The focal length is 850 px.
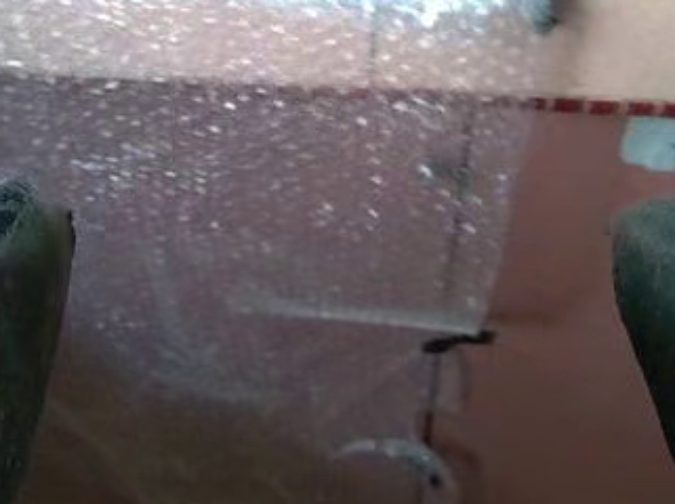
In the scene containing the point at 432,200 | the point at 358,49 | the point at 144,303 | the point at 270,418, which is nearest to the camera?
the point at 358,49

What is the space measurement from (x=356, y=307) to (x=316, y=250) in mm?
57

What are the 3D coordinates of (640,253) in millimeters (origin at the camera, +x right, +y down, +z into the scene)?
(34, 0, 97)

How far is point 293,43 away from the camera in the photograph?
43.3 centimetres

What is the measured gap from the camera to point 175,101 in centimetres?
46.6

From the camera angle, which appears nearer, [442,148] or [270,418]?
[442,148]

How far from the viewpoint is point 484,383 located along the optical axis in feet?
2.240

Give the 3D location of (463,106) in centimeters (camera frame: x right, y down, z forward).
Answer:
(6.7, -8.0, 45.5)

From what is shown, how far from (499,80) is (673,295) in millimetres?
367

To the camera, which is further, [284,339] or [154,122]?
[284,339]

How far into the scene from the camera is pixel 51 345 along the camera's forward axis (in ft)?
0.294

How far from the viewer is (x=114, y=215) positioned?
53.9 centimetres

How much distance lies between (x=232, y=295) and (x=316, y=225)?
0.309 feet

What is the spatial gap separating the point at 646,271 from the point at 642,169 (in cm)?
48.6

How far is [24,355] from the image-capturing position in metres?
0.080

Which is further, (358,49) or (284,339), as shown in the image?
(284,339)

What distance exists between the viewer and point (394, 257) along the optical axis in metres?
0.536

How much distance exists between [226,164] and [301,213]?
0.185 ft

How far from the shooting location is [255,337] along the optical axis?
0.625 m

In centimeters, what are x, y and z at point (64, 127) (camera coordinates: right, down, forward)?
(-16.6, -7.6, 49.3)

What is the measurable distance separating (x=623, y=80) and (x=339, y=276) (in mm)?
210

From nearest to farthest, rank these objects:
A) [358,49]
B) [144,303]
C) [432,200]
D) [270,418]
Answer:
[358,49]
[432,200]
[144,303]
[270,418]

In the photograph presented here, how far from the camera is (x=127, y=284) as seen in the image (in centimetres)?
58.7
